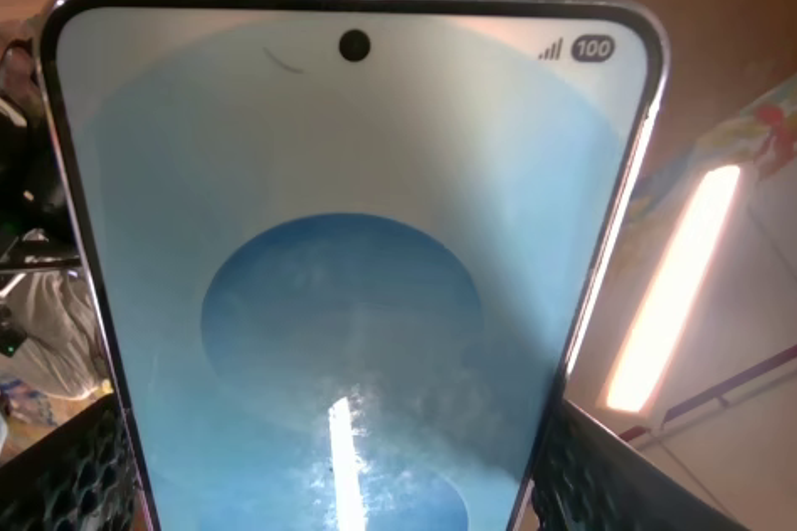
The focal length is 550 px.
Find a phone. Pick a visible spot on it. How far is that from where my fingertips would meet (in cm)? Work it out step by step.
Where the fingertips would meet: pixel (331, 422), depth ≈ 9.5 cm
Phone: pixel (348, 153), depth ≈ 6.4 cm
Forward = object depth − fingertip depth = 6.4 − 9.5 = -3.1 cm
Right of the fingertips ≈ 0.2 cm
Down from the fingertips ≈ -4.3 cm
Total distance = √(forward² + right² + down²) = √((-3.1)² + 0.2² + (-4.3)²) = 5.3 cm
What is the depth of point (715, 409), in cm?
193.1
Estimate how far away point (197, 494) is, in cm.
9.1
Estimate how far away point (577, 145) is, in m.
0.06
